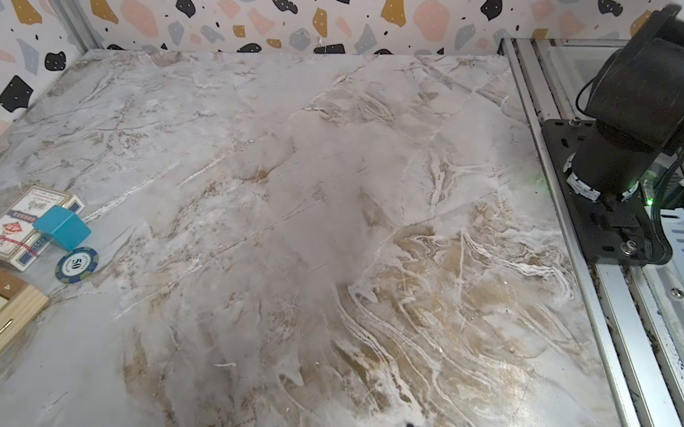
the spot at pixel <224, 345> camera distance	30 cm.
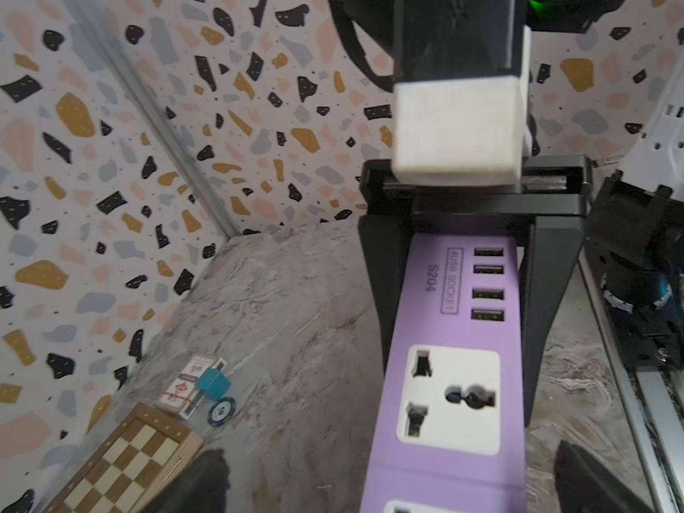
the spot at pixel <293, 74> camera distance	69 cm.
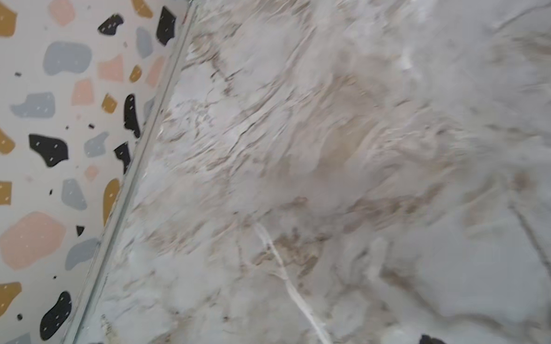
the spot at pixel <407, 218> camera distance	23 cm.
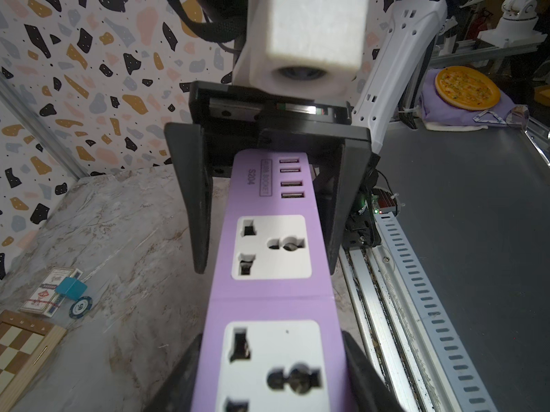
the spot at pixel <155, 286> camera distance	43 cm.
